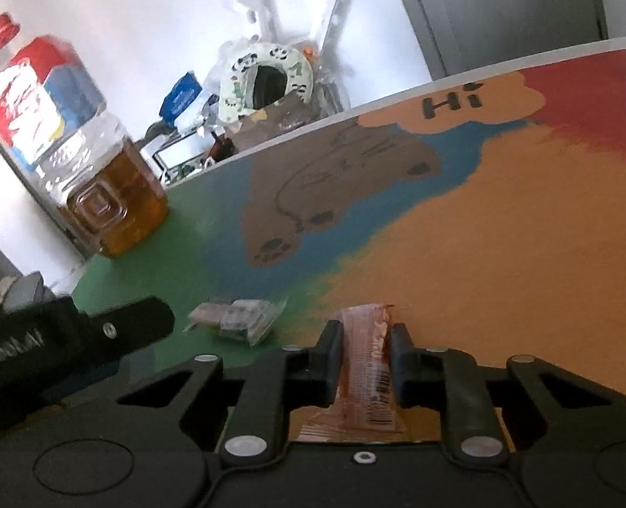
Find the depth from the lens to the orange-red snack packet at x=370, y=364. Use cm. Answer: Roughly 12.3 cm from the viewpoint.
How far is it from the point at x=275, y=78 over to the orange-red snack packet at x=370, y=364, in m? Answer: It comes to 1.563 m.
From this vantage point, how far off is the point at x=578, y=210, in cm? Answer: Looks like 16.8 cm.
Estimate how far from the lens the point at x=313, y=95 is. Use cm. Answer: The depth is 151.1 cm.
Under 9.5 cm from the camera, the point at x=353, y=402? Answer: no
